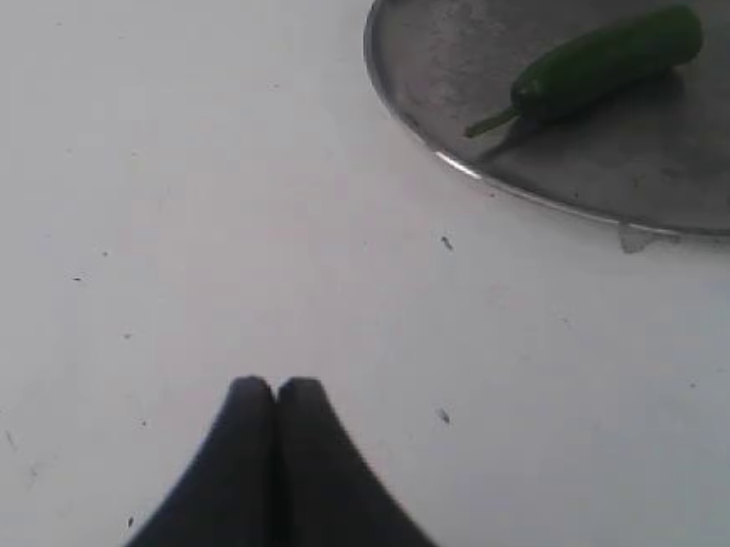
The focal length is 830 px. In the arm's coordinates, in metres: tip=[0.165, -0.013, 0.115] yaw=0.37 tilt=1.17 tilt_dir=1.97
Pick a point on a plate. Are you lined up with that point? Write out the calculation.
Plate: pixel (436, 37)
Where the gripper would land if lowered straight down: below the image
Offset right in the image: about 0.074 m
Offset up in the image: about 0.289 m
Image right, in the arm's axes = (cos(yaw), sin(yaw)) = (cos(0.37), sin(0.37)) = (0.932, 0.362)
Image up, in the arm's axes = (-sin(yaw), cos(yaw)) = (-0.362, 0.932)
Move = offset right * image right + offset up * image up = 0.074 * (0.932, 0.362) + 0.289 * (-0.362, 0.932) = (-0.036, 0.296) m
Goal = tip + move = (0.165, -0.013) + (-0.036, 0.296) = (0.129, 0.283) m
Length of the move = sqrt((-0.036)^2 + 0.296^2) = 0.298 m
Lined up (within 0.02 m)? 0.298 >= 0.02, so no
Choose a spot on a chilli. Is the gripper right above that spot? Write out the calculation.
Chilli: pixel (605, 63)
Where the gripper would land if lowered straight down: below the image
Offset right in the image: about 0.133 m
Offset up in the image: about 0.229 m
Image right, in the arm's axes = (cos(yaw), sin(yaw)) = (cos(0.37), sin(0.37)) = (0.932, 0.362)
Image up, in the arm's axes = (-sin(yaw), cos(yaw)) = (-0.362, 0.932)
Move = offset right * image right + offset up * image up = 0.133 * (0.932, 0.362) + 0.229 * (-0.362, 0.932) = (0.041, 0.262) m
Goal = tip + move = (0.165, -0.013) + (0.041, 0.262) = (0.206, 0.249) m
Length of the move = sqrt(0.041^2 + 0.262^2) = 0.265 m
Lined up (within 0.02 m)? 0.265 >= 0.02, so no
